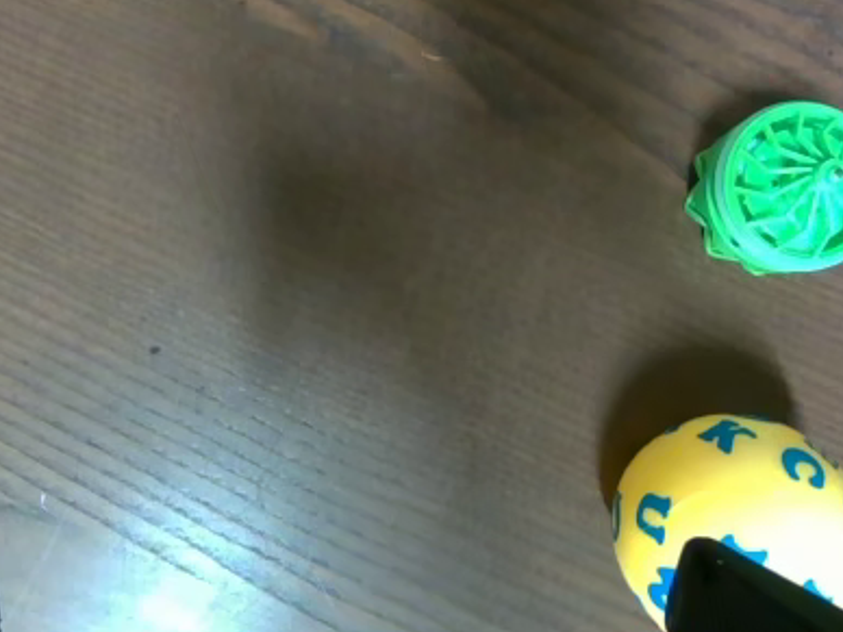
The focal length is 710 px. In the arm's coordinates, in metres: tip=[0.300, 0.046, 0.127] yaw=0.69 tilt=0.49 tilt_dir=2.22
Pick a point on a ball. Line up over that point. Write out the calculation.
Ball: at (731, 481)
Going straight down, the gripper lands at: (311, 445)
Gap right in the picture ≈ 0.107 m
Gap up in the picture ≈ -0.001 m
Picture right, in the arm's axes = (cos(yaw), sin(yaw)) = (cos(0.69), sin(0.69)) = (0.771, 0.637)
Picture up, in the arm's axes = (-sin(yaw), cos(yaw)) = (-0.637, 0.771)
Move = gap right * picture right + gap up * picture up = 0.107 * (0.771, 0.637) + (-0.001) * (-0.637, 0.771) = (0.083, 0.067) m
Target = tip + move = (0.300, 0.046) + (0.083, 0.067) = (0.383, 0.113) m
Distance to move = sqrt(0.083^2 + 0.067^2) = 0.107 m
Lined up to begin with (within 0.02 m)? 0.107 >= 0.02, so no
